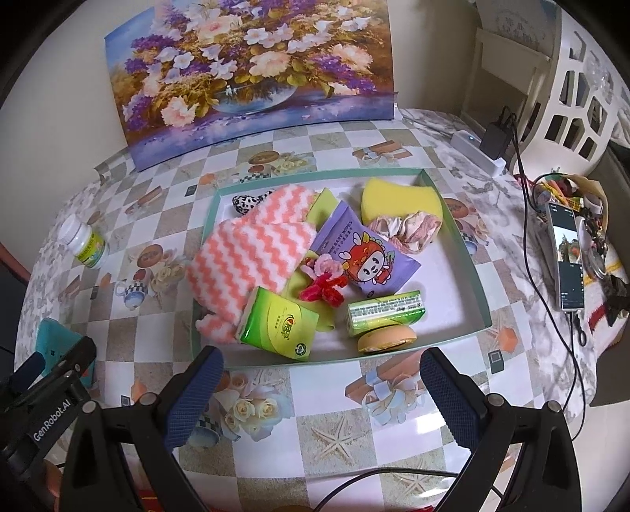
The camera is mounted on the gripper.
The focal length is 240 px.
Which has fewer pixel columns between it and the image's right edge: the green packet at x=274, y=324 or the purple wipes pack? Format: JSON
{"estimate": "the purple wipes pack"}
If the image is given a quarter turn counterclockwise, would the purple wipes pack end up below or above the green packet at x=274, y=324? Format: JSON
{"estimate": "above"}
